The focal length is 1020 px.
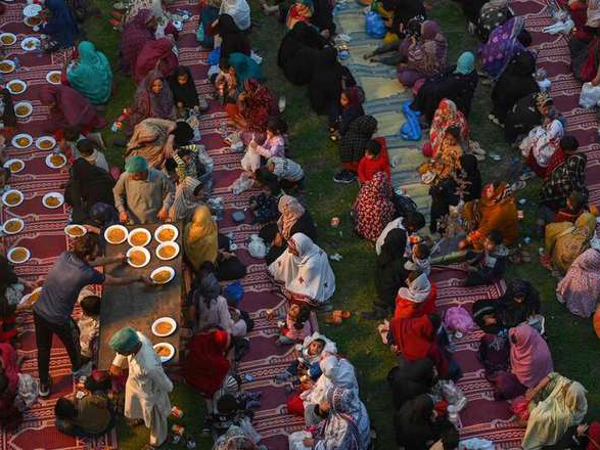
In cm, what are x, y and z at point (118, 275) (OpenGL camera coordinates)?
(-216, -60, -1209)

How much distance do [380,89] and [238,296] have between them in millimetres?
4726

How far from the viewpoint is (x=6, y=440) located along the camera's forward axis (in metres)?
11.9

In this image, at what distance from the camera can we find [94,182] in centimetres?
1354

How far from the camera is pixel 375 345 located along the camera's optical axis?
12.9m

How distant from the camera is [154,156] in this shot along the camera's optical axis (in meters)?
14.4

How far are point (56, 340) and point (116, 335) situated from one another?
2624 mm

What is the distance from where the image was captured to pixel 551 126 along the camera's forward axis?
14.4 meters

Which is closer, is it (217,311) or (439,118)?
(217,311)

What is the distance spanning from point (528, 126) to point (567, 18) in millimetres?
3103

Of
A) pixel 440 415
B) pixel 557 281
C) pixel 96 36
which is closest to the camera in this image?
pixel 440 415

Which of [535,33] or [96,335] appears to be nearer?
[96,335]

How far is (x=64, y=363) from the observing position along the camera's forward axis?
41.2 feet

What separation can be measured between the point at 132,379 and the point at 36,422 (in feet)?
6.20

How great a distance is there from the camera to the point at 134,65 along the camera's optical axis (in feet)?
52.4

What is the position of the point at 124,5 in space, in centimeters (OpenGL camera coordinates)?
(-300, 374, -1740)

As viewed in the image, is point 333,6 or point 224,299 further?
point 333,6

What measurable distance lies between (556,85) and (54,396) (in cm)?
917

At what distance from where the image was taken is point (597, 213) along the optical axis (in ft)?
46.8

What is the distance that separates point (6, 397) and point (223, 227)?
12.8ft

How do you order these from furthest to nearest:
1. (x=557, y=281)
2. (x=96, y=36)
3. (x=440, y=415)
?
(x=96, y=36) > (x=557, y=281) > (x=440, y=415)

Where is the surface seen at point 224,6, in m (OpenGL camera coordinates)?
(-1.22, 3.53, -16.49)

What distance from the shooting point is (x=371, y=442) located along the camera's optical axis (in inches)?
465
